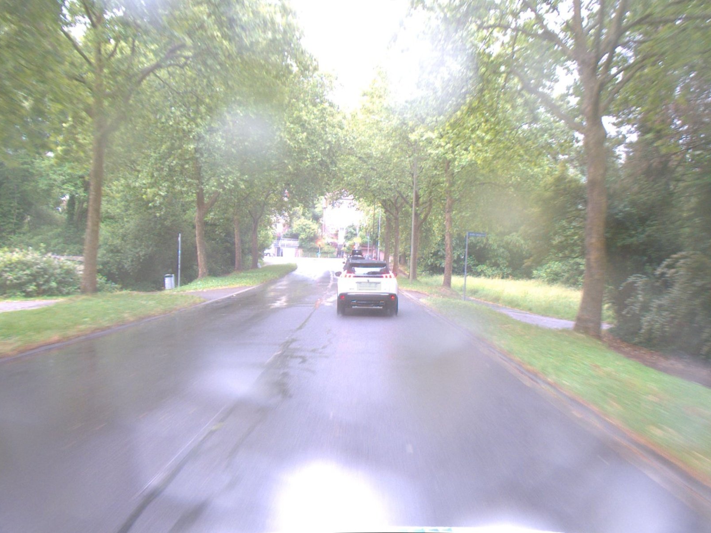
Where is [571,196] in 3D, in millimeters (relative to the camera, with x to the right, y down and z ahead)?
(8250, -2550, 27050)

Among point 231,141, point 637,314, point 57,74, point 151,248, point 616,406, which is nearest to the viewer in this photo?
point 616,406

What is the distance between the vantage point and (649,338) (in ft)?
79.7

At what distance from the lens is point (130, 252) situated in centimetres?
4759

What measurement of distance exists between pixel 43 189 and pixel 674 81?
5493 cm

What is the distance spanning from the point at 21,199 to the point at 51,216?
961 cm

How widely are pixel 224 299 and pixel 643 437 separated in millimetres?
21551

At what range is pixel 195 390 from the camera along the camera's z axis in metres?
8.36

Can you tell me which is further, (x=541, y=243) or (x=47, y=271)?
(x=47, y=271)

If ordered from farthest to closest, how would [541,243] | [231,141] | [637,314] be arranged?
[231,141]
[541,243]
[637,314]

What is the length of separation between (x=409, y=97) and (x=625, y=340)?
12.2 metres

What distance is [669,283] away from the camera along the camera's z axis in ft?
82.8

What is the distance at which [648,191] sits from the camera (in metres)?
26.4

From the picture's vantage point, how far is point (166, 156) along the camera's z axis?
4378cm

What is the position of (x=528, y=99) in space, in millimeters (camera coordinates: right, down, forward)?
(5353, -4923, 21943)

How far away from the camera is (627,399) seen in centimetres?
745

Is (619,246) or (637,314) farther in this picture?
(619,246)

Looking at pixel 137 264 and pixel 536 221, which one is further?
pixel 137 264

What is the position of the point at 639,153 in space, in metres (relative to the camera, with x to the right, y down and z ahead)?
(9.73, -3.69, 24.12)

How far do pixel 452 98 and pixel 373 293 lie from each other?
6436mm

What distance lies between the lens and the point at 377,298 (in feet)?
64.7

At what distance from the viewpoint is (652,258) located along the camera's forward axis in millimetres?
25665

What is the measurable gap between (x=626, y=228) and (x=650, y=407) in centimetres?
2041
